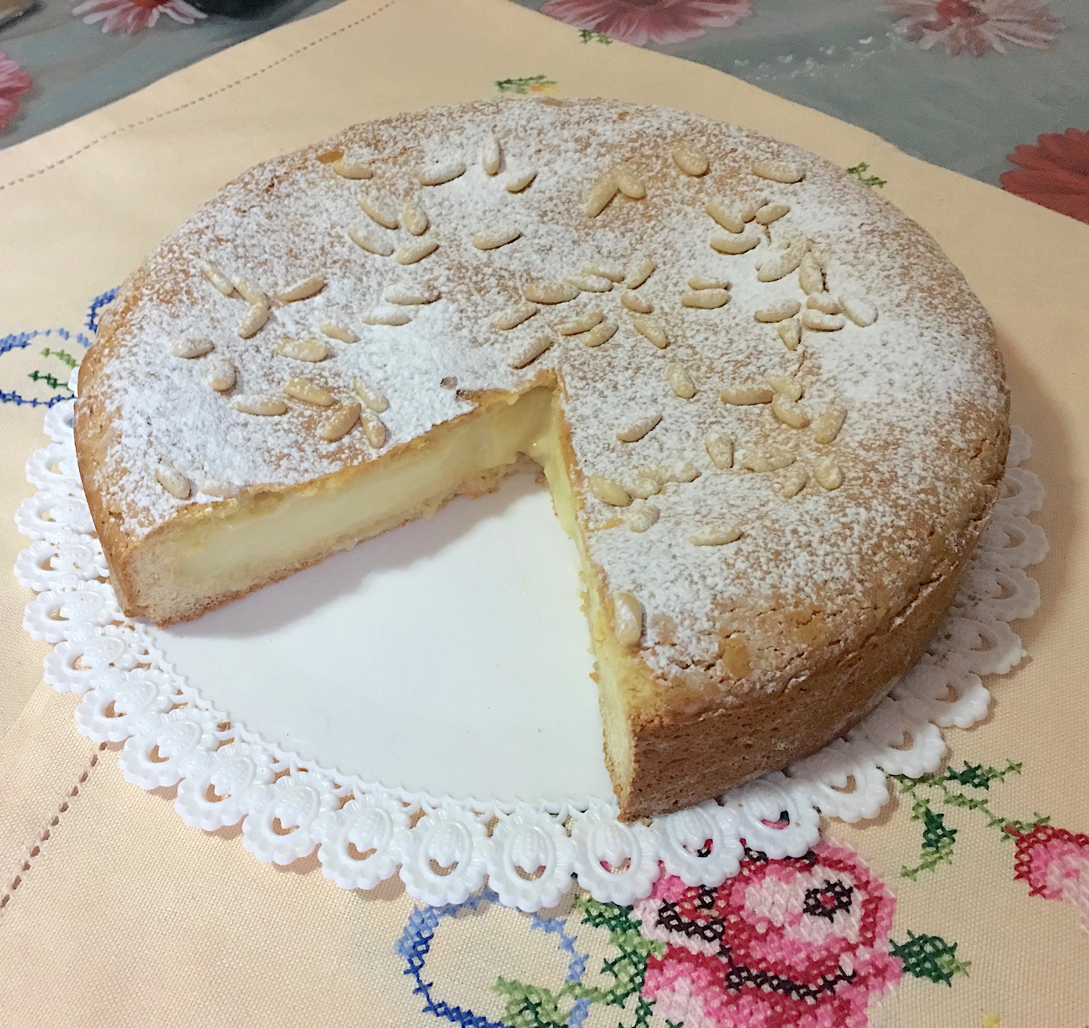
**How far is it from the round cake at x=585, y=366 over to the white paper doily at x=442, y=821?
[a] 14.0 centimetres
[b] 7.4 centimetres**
[a]

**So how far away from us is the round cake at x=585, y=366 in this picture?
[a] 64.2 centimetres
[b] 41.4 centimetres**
[b]

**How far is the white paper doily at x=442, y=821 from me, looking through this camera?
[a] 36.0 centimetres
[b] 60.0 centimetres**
[a]

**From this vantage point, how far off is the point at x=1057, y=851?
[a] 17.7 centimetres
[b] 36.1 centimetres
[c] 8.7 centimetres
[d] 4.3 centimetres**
[b]

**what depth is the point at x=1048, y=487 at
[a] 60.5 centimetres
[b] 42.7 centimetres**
[b]

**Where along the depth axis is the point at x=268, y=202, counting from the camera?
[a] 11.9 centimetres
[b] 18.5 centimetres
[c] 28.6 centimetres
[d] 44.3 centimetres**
[d]

